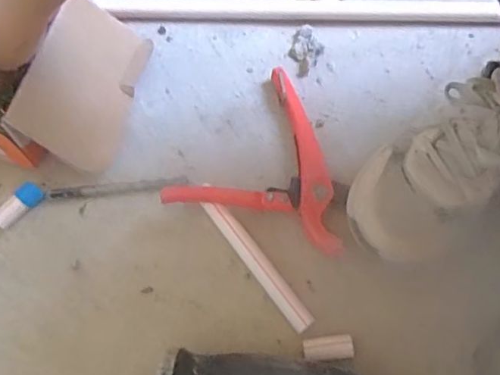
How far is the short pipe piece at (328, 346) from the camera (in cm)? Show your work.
Edges: (302, 351), (354, 345)
True size parallel to the image plane ~ 4.6 cm
Size in the image = sqrt((354 - 302)**2 + (351 - 345)**2) = 52 px
Focal length ~ 510 px
Depth = focal length * true size / size in the image = 510 * 4.6 / 52 = 45.1 cm
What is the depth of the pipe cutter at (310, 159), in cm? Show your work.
Edges: (275, 68), (334, 253)
True size parallel to the image plane ~ 20.0 cm
Size in the image = sqrt((334 - 275)**2 + (253 - 68)**2) = 194 px
Depth = focal length * true size / size in the image = 510 * 20.0 / 194 = 52.6 cm
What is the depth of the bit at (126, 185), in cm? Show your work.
Edges: (46, 195), (190, 182)
True size parallel to the image plane ~ 14.8 cm
Size in the image = sqrt((190 - 46)**2 + (195 - 182)**2) = 145 px
Depth = focal length * true size / size in the image = 510 * 14.8 / 145 = 52.1 cm
